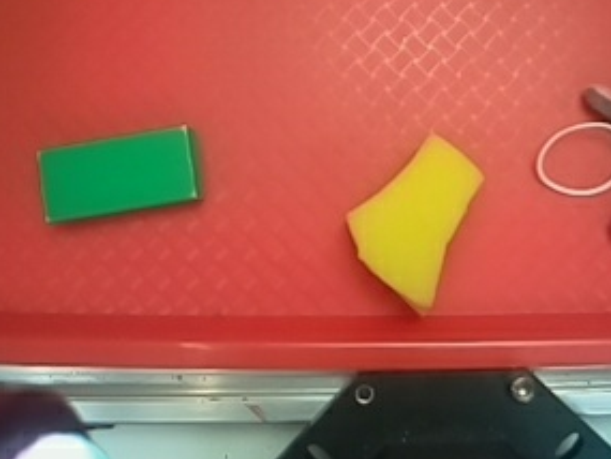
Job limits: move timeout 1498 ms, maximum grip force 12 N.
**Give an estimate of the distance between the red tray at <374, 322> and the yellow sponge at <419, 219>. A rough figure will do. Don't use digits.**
fifty-one millimetres

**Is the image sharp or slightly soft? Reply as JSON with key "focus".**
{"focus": "slightly soft"}

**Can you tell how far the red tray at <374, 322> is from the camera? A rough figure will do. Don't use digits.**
two hundred eighty-five millimetres

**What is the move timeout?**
1498 ms

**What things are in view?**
Green block, yellow sponge-like piece, white loop, red tray

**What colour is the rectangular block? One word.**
Green

